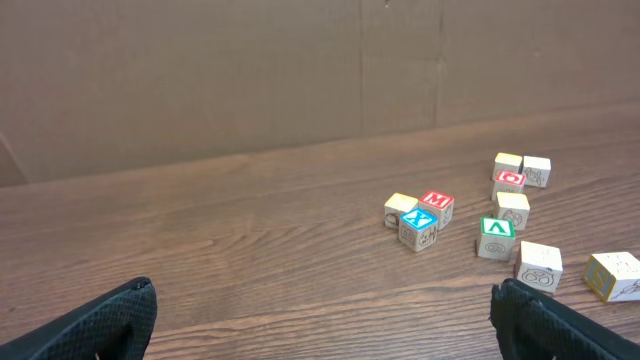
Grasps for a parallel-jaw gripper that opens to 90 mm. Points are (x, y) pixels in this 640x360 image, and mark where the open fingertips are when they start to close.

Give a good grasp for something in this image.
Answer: [[465, 241], [521, 248]]

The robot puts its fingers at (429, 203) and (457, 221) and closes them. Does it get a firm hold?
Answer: Yes

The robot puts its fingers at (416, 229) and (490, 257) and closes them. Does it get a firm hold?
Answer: No

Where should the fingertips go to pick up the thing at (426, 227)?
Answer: [[377, 215], [448, 238]]

